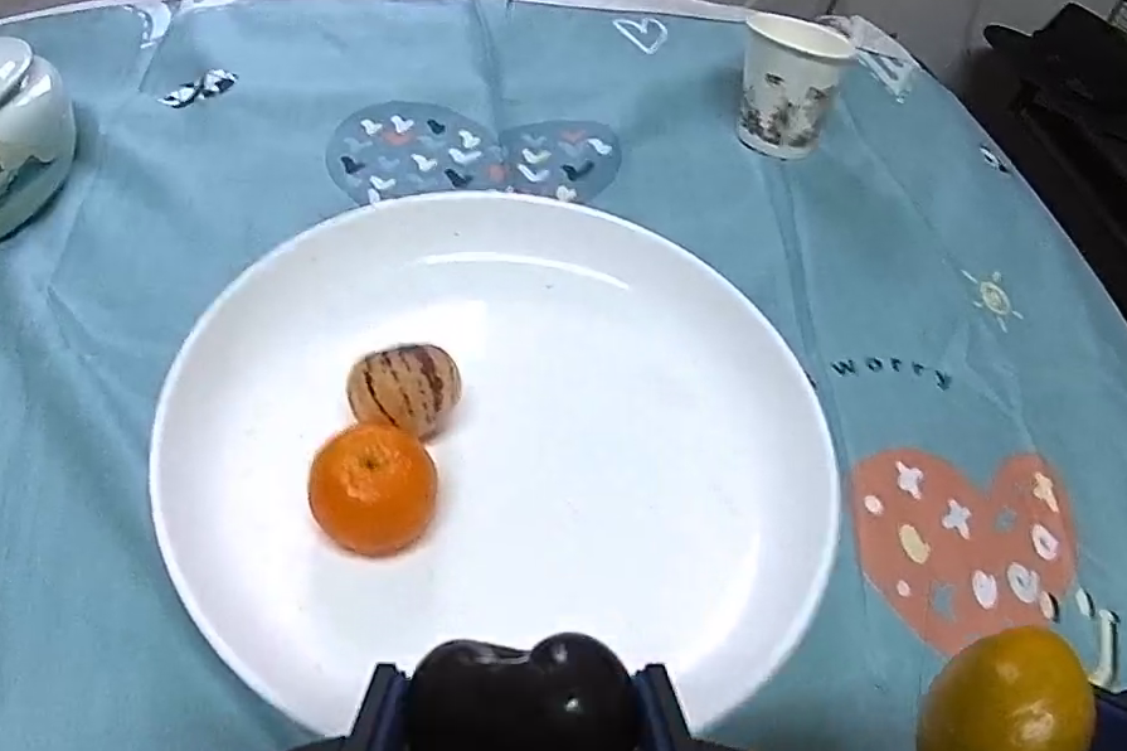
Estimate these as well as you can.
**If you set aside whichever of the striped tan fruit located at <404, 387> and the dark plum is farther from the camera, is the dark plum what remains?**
Yes

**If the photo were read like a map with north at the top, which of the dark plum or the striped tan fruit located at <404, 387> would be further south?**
The dark plum

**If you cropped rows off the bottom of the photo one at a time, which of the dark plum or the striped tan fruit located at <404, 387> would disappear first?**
The dark plum

